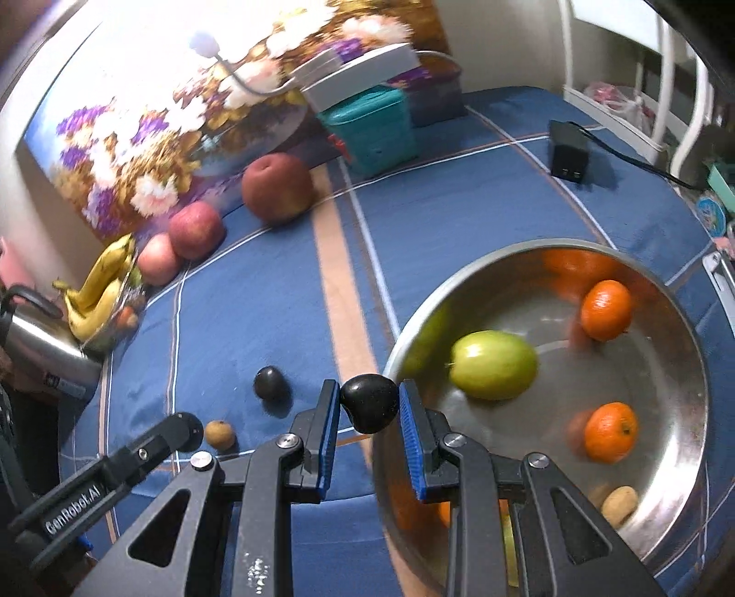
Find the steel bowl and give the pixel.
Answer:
(689, 348)

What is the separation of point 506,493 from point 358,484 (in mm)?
121

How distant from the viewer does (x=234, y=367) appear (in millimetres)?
225

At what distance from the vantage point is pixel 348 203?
0.268 m

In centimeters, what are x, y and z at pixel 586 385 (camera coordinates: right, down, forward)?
(14.2, 4.5, 13.7)

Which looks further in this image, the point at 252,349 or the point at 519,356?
the point at 252,349

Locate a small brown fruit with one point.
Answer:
(619, 505)

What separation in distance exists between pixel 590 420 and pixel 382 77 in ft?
1.065

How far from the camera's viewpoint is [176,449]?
0.114 metres

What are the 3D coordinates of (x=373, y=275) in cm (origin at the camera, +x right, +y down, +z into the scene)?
(0.5, -3.2, 22.0)

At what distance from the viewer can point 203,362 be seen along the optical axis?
0.792 ft

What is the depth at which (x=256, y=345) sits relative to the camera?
0.745 ft

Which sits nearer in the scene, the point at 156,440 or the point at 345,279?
the point at 156,440

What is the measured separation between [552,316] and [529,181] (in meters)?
0.144

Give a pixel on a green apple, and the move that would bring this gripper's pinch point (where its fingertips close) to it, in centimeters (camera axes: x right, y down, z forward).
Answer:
(494, 364), offset (6.4, -1.1, 0.3)

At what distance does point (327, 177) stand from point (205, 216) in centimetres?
15.7

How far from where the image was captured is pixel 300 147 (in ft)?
0.997

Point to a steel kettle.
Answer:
(41, 348)

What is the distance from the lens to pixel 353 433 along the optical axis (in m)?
0.173

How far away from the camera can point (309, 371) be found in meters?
0.201

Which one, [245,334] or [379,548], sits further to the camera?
[245,334]
